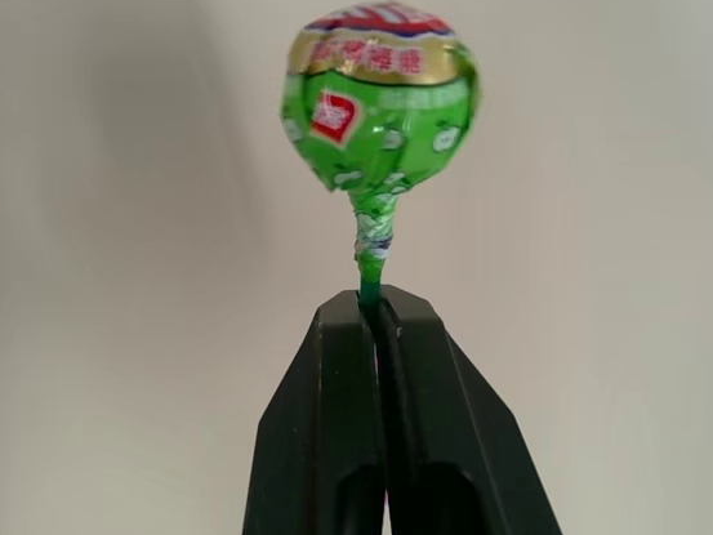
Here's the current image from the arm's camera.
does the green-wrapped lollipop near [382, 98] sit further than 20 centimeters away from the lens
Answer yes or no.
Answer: No.
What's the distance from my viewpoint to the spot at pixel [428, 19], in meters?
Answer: Around 0.084 meters.
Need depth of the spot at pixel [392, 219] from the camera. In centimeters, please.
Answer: Around 9.0 centimeters.
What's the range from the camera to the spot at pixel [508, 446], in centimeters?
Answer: Around 6.3 centimeters.
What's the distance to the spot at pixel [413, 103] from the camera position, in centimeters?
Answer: Around 7.7 centimeters.
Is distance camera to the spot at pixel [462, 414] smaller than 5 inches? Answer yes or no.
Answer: Yes.
